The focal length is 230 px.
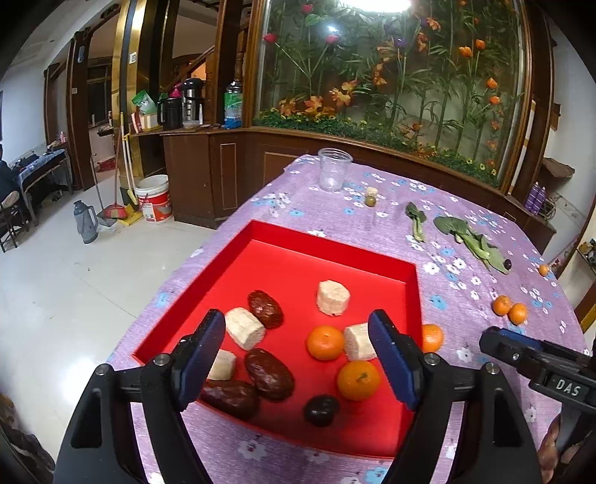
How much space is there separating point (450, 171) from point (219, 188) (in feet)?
4.959

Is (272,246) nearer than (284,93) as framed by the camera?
Yes

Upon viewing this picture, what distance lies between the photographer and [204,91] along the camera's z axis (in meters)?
1.336

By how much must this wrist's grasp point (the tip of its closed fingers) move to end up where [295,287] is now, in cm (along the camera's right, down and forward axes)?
(-0.2, 0.9, 13.6)

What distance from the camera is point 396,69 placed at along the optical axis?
0.918 m

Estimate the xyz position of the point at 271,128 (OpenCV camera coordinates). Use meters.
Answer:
(-0.159, -0.764, 1.282)

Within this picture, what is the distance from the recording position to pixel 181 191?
1.503 m

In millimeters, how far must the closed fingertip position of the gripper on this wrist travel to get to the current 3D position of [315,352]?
78

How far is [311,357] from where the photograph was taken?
0.647 feet

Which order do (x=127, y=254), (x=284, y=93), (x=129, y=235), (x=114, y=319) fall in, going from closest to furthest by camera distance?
(x=114, y=319)
(x=284, y=93)
(x=127, y=254)
(x=129, y=235)

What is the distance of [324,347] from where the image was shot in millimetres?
184

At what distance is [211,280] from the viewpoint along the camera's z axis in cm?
24.7

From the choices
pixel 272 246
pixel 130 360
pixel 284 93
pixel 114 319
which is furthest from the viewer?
pixel 284 93

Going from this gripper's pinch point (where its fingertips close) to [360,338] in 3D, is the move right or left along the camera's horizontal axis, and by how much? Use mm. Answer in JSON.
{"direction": "right", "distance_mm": 56}

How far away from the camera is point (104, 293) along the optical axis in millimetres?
1016

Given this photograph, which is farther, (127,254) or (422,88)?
(127,254)

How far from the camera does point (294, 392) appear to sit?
0.552 feet

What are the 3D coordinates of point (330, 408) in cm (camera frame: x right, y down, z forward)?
(2.5, 11.8, 14.1)

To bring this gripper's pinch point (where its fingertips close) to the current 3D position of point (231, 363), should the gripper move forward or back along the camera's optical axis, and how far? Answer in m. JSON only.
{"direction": "forward", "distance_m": 0.032}

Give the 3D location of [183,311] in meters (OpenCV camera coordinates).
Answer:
(-0.114, 0.060, 0.203)

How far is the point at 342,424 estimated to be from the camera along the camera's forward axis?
14.5 centimetres

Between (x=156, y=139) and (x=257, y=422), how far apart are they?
7.194 ft

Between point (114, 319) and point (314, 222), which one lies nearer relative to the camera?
point (314, 222)

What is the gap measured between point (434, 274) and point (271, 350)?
26.2cm

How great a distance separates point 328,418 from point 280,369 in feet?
0.178

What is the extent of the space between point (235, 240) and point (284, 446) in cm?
23.5

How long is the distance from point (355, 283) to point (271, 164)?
1287 millimetres
